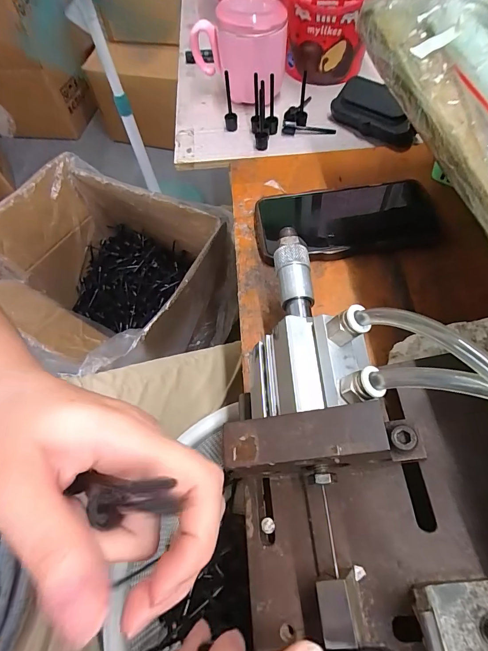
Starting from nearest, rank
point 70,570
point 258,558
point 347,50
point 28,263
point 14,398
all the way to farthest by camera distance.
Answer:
point 70,570 → point 14,398 → point 258,558 → point 347,50 → point 28,263

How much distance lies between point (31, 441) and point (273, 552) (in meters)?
0.140

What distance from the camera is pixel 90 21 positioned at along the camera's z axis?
814 mm

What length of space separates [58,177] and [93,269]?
10.34 inches

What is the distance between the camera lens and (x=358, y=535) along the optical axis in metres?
0.184

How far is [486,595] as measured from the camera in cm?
15.2

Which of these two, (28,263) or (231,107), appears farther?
(28,263)

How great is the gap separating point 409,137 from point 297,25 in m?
0.194

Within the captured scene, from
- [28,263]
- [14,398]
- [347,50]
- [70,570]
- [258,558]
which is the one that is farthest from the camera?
[28,263]

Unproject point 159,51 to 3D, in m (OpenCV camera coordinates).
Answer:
(-0.327, -1.079, 1.340)

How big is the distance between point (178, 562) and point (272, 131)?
1.367 feet

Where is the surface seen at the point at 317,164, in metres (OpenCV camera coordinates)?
(0.083, -0.180, 0.376)

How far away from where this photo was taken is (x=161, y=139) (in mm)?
1476

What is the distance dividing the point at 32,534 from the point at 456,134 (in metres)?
0.246

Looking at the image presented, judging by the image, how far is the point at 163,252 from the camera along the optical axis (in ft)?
3.170

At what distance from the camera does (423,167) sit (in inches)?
14.03

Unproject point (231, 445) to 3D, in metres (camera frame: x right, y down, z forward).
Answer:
(-0.005, 0.053, 0.157)

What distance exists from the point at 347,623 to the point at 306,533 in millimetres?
48

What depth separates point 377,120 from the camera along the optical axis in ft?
1.210

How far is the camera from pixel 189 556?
12.9 centimetres

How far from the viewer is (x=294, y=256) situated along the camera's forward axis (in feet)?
0.739

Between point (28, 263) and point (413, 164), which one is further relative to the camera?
point (28, 263)

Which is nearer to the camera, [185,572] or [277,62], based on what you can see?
[185,572]
